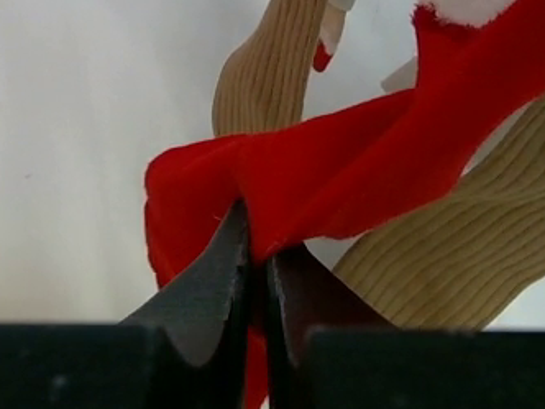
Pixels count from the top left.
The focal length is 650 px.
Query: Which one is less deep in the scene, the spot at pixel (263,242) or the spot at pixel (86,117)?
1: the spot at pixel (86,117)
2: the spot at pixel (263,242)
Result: 2: the spot at pixel (263,242)
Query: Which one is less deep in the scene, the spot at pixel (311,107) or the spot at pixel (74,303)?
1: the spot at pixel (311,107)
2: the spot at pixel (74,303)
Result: 2: the spot at pixel (74,303)
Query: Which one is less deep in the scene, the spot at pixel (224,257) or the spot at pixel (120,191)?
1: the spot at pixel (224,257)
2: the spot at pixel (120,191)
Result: 1: the spot at pixel (224,257)
